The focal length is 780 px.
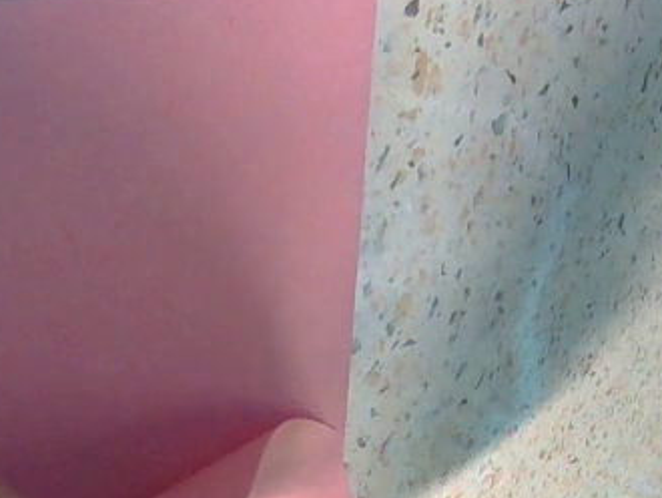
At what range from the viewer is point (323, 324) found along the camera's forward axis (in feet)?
0.328

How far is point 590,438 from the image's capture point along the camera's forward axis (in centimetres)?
21.8

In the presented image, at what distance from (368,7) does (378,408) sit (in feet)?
0.196

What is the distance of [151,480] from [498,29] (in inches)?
3.15

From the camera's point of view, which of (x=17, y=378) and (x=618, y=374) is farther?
(x=618, y=374)

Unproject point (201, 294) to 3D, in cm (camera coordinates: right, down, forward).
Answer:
(-1.4, 0.5, 8.2)

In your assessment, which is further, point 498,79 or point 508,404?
point 508,404

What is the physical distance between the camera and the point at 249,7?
0.076 metres

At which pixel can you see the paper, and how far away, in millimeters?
(35, 229), 64 millimeters

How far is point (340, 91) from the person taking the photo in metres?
0.091

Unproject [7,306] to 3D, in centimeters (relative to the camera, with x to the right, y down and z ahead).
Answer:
(-2.7, 0.5, 6.4)

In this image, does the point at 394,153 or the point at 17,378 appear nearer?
the point at 17,378

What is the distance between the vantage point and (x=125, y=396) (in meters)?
0.077

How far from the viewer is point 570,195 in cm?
15.7

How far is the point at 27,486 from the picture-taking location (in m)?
0.070

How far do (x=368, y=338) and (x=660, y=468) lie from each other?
0.241m

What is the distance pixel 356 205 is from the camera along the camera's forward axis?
0.099m

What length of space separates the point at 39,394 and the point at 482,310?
0.089 metres
